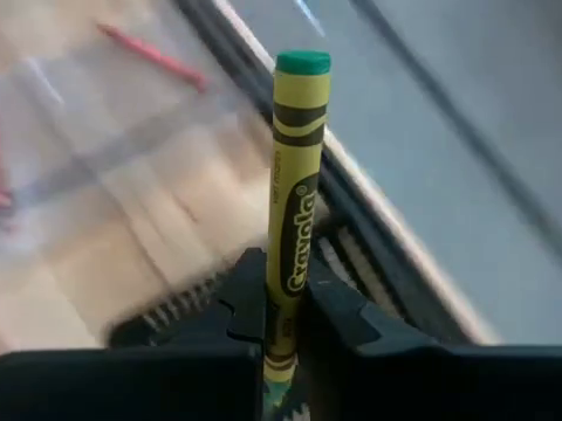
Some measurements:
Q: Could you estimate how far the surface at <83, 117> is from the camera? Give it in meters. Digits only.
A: 0.259
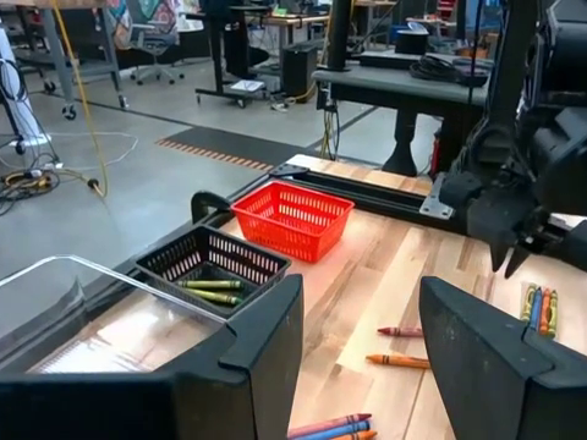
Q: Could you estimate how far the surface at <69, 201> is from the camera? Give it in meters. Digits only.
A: 2.531
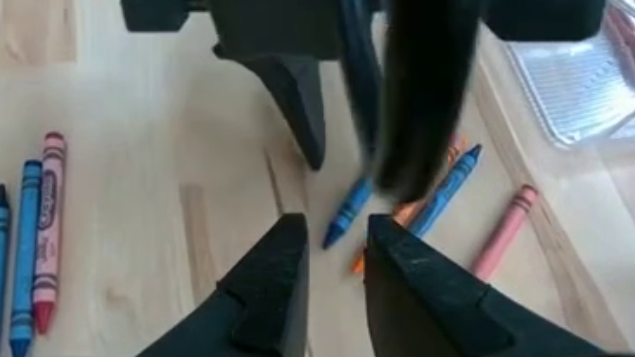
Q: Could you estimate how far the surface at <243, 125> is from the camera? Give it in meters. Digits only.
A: 0.284
